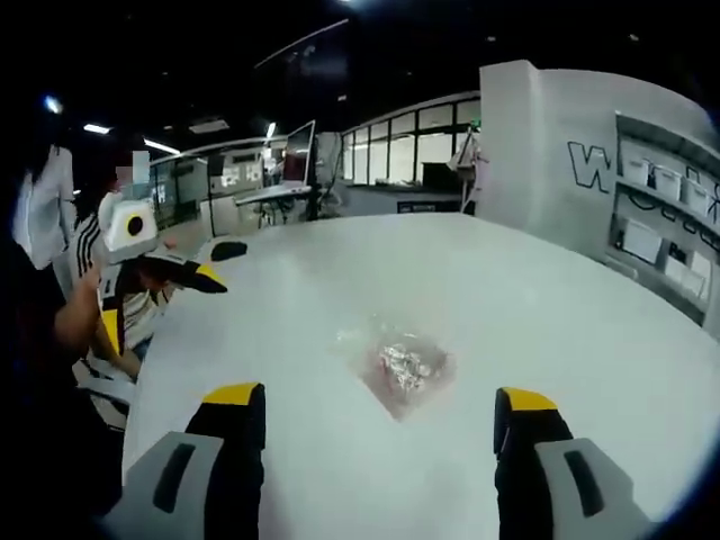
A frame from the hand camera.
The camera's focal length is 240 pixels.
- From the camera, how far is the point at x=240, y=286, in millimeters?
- Looks like 367 millimeters.
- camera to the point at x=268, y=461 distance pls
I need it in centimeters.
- Approximately 11.7 centimeters.
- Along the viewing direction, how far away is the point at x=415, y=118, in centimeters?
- Somewhere near 377.0 centimeters.
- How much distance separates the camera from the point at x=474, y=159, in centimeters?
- Close to 236.2 centimeters.
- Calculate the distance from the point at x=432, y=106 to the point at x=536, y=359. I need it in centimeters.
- The distance is about 462.0 centimeters.
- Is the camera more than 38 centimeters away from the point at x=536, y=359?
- no
